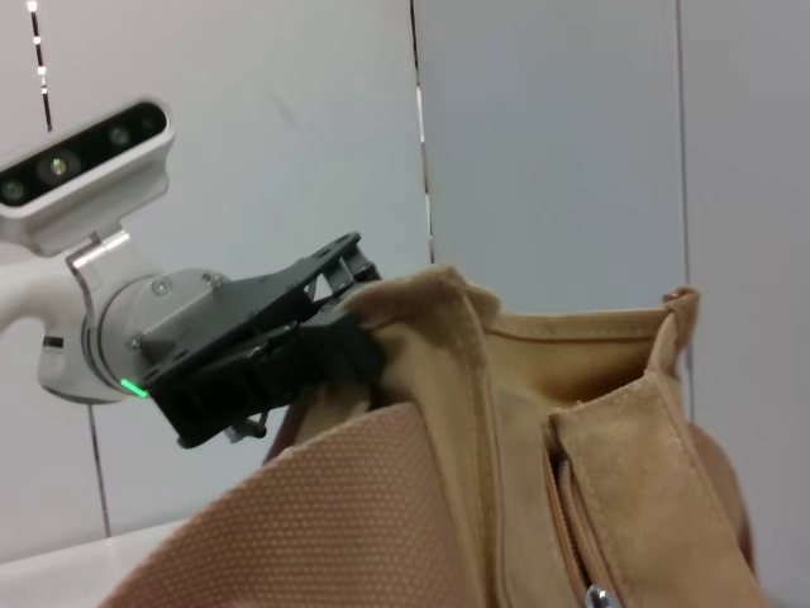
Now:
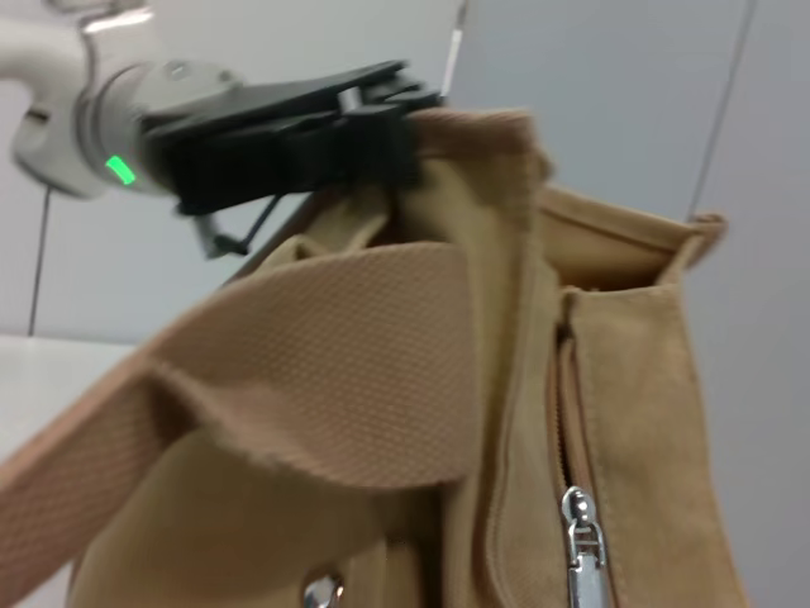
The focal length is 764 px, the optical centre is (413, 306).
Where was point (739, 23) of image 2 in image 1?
[677, 43]
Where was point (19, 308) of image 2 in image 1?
[92, 512]
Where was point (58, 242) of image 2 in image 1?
[112, 439]
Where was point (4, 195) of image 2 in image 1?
[51, 411]
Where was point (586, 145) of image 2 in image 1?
[573, 194]
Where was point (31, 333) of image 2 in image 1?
[108, 535]
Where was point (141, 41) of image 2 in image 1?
[125, 261]
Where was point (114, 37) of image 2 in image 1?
[100, 265]
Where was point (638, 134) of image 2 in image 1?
[618, 171]
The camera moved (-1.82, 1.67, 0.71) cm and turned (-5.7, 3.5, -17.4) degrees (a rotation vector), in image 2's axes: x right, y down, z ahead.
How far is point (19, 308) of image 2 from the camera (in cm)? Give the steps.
In image 1: (92, 512)
Lens distortion: small
Corrected for the turn = (92, 512) rotated by (5.7, -3.5, 17.4) degrees = (5, 325)
Shift in y = 325 - 308 = 17 px
Pixels from centre = 325 - 306 = 19 px
Depth = (focal length * move down - pixels from centre * move ahead) / shift = (764 * 1.67 - 19 * 0.71) / 17 = (1275.88 - 13.49) / 17 = 1262.39 / 17 = 74.3 cm
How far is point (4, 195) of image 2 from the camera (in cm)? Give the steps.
In image 1: (51, 411)
Lens distortion: small
Corrected for the turn = (51, 411) rotated by (5.7, -3.5, 17.4) degrees = (-11, 214)
Shift in y = 214 - 195 = 19 px
Pixels from centre = 214 - 306 = -92 px
Depth = (focal length * move down - pixels from centre * move ahead) / shift = (764 * 1.67 - (-92) * 0.71) / 19 = (1275.88 - (-65.32)) / 19 = 1341.2 / 19 = 70.6 cm
